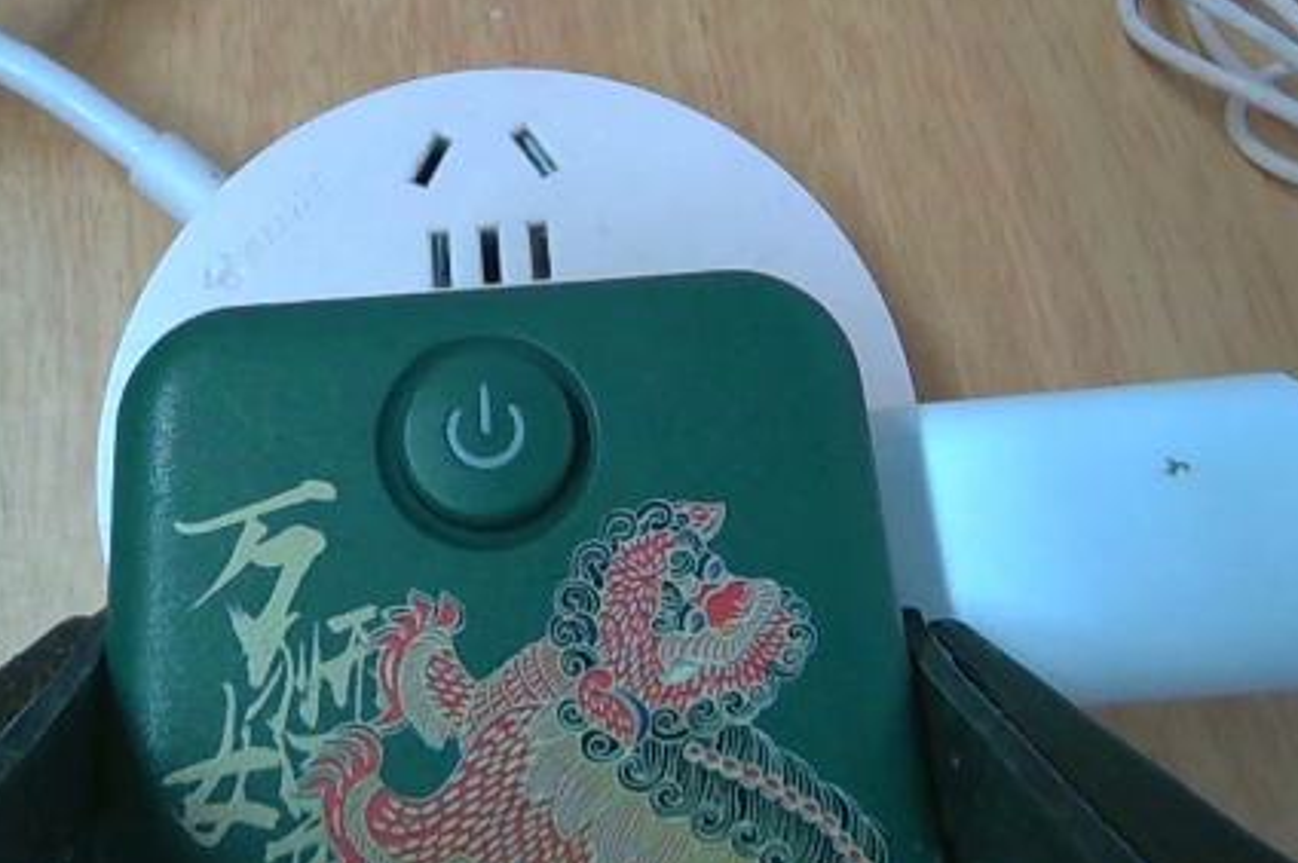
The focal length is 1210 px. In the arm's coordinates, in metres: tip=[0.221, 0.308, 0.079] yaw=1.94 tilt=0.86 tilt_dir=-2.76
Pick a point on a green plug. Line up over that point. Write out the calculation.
Green plug: at (531, 641)
Where the gripper would land: (513, 687)
Gap right in the picture ≈ 0.002 m
Gap up in the picture ≈ 0.002 m
Picture right, in the arm's axes = (cos(yaw), sin(yaw)) = (cos(1.94), sin(1.94)) = (-0.361, 0.933)
Picture up, in the arm's axes = (-sin(yaw), cos(yaw)) = (-0.933, -0.361)
Move = gap right * picture right + gap up * picture up = 0.002 * (-0.361, 0.933) + 0.002 * (-0.933, -0.361) = (-0.003, 0.001) m
New position = tip + move = (0.221, 0.308) + (-0.003, 0.001) = (0.218, 0.309) m
Length of the move = sqrt((-0.003)^2 + 0.001^2) = 0.003 m
Already lined up (within 0.02 m)? 0.003 < 0.02, so yes
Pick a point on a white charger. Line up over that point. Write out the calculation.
White charger: at (1143, 527)
Where the gripper would land: (513, 687)
Gap right in the picture ≈ 0.051 m
Gap up in the picture ≈ 0.012 m
Picture right, in the arm's axes = (cos(yaw), sin(yaw)) = (cos(1.94), sin(1.94)) = (-0.361, 0.933)
Picture up, in the arm's axes = (-sin(yaw), cos(yaw)) = (-0.933, -0.361)
Move = gap right * picture right + gap up * picture up = 0.051 * (-0.361, 0.933) + 0.012 * (-0.933, -0.361) = (-0.030, 0.043) m
New position = tip + move = (0.221, 0.308) + (-0.030, 0.043) = (0.191, 0.351) m
Length of the move = sqrt((-0.030)^2 + 0.043^2) = 0.052 m
Already lined up (within 0.02 m)? 0.052 >= 0.02, so no
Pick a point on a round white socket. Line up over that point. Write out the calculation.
Round white socket: at (457, 191)
Where the gripper would land: (513, 687)
Gap right in the picture ≈ -0.008 m
Gap up in the picture ≈ 0.064 m
Picture right, in the arm's axes = (cos(yaw), sin(yaw)) = (cos(1.94), sin(1.94)) = (-0.361, 0.933)
Picture up, in the arm's axes = (-sin(yaw), cos(yaw)) = (-0.933, -0.361)
Move = gap right * picture right + gap up * picture up = -0.008 * (-0.361, 0.933) + 0.064 * (-0.933, -0.361) = (-0.057, -0.031) m
New position = tip + move = (0.221, 0.308) + (-0.057, -0.031) = (0.164, 0.277) m
Length of the move = sqrt((-0.057)^2 + (-0.031)^2) = 0.065 m
Already lined up (within 0.02 m)? 0.065 >= 0.02, so no
